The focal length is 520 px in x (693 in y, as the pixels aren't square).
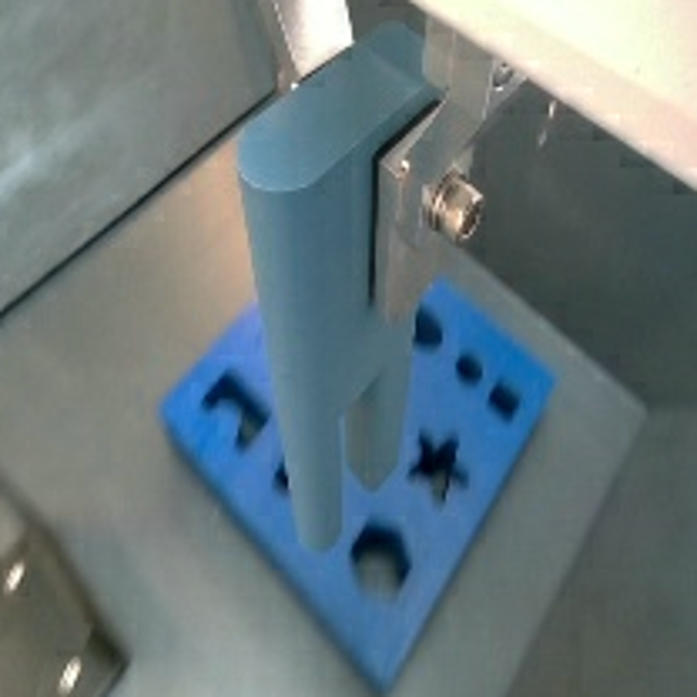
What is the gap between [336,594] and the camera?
0.349 metres

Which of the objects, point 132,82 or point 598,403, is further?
point 132,82

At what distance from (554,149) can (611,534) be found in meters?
0.243

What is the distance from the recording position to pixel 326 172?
0.110 metres

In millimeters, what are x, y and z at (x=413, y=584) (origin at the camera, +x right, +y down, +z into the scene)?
(44, 120, 353)

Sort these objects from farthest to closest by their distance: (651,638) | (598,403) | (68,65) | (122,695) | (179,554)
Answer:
(68,65) > (598,403) > (179,554) > (122,695) > (651,638)

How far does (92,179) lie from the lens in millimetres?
531

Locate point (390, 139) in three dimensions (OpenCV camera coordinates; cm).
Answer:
(0.9, -3.6, 11.9)

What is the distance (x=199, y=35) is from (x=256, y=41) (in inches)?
2.75

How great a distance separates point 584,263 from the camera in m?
0.466

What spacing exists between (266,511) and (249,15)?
466 mm

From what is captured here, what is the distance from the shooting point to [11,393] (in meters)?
0.461

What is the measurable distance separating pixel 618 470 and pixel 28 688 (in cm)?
47.4

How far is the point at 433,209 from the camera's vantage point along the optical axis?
12.3 cm

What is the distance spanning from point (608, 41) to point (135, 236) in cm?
54.2

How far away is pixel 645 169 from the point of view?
409 mm

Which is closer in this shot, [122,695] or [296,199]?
[296,199]

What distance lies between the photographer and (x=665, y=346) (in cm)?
44.4

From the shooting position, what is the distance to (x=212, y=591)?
0.395m

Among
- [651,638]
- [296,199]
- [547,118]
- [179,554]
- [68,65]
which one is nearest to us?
[296,199]

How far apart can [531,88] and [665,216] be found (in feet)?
0.436

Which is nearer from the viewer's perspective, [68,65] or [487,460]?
[487,460]

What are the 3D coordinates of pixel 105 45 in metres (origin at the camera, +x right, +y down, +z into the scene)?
(-0.253, -0.237, 0.538)
